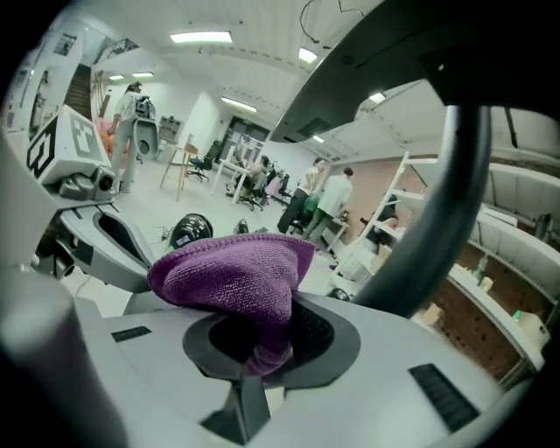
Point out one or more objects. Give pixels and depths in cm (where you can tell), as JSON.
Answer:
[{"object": "cloth", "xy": [229, 274], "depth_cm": 7.3}, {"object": "pole", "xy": [429, 201]}]

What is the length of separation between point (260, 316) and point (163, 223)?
1.667m

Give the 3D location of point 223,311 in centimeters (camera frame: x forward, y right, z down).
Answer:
(6.8, -3.2, 5.2)

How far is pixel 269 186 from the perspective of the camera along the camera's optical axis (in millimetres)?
2922

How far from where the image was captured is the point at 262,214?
10.060ft

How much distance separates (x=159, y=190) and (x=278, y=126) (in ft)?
7.975

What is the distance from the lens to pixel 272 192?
117.69 inches

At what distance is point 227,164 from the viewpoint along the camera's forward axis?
2415mm

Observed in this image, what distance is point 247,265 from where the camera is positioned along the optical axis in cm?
7.7

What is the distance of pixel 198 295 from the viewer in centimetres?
6.8

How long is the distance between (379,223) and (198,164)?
400.8 centimetres

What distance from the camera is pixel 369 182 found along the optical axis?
265.1 cm

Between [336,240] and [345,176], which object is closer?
[345,176]

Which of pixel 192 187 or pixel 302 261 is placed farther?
pixel 192 187

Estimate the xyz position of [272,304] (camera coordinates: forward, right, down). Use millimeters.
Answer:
(69, -2, 46)

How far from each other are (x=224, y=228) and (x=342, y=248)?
2.367 metres

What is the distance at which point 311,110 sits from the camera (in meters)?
0.154

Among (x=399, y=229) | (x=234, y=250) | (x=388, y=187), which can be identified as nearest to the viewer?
(x=234, y=250)
